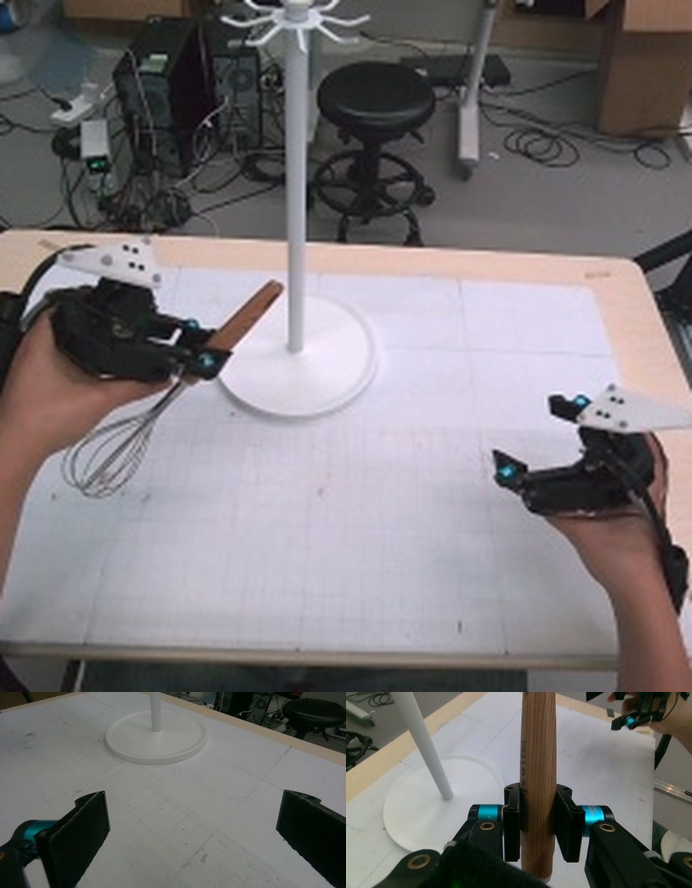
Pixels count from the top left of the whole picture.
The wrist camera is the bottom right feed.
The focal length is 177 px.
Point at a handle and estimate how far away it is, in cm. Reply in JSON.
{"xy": [538, 765], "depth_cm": 8.0}
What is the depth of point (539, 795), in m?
0.08
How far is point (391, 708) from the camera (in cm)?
149.4
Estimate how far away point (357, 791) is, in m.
0.33
